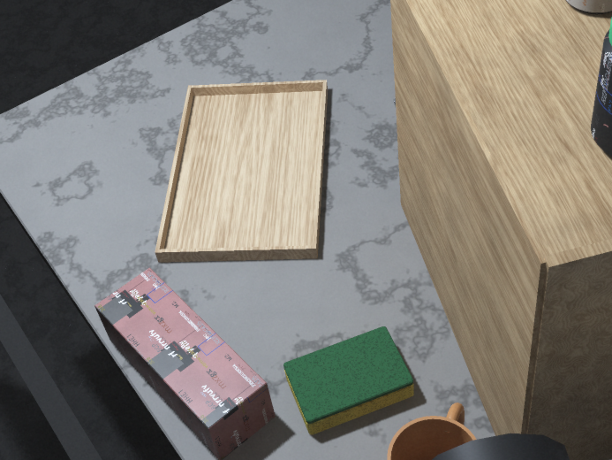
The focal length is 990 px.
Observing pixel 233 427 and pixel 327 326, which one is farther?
pixel 327 326

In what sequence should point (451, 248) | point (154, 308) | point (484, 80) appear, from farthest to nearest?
point (154, 308) > point (451, 248) > point (484, 80)

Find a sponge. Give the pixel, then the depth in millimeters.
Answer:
(348, 379), 936 millimeters

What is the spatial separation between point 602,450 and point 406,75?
1.236 ft

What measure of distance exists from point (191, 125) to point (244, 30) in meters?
0.192

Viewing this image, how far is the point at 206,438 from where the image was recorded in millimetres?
914

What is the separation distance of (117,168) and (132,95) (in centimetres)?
13.1

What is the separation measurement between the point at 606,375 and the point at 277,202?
1.550ft

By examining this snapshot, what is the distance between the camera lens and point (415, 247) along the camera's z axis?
1.066m

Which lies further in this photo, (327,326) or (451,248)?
(327,326)

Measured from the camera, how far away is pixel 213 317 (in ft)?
3.396

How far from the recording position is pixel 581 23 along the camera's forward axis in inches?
31.16

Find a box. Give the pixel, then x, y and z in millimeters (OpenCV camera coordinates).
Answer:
(186, 363), at (-111, 124, 926)

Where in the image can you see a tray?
(246, 173)

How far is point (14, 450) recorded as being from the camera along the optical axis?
1.673 meters

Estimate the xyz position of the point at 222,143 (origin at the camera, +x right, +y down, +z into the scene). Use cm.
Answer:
(-10.1, -10.4, 119.8)

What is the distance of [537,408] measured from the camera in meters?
0.775

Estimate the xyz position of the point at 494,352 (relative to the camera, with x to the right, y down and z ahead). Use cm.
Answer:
(15.9, 10.4, 83.5)

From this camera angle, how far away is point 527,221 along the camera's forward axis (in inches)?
26.17

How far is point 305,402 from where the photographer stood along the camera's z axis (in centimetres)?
92.6
